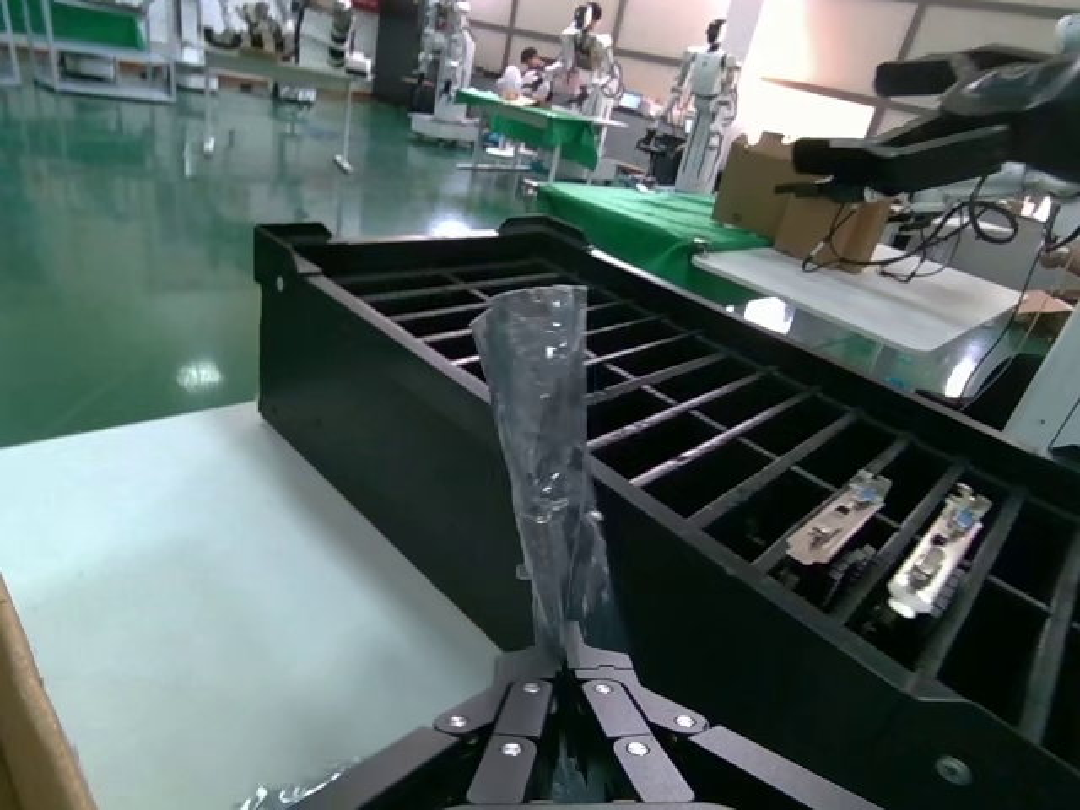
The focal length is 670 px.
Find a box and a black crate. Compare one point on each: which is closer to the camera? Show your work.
Box: at (807, 220), depth ≈ 174.7 cm
Black crate: at (714, 437), depth ≈ 43.1 cm
Compare the depths: 43.1 < 174.7
Closer: black crate
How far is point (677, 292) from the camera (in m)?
0.612
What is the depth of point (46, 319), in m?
2.313
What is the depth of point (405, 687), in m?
0.365
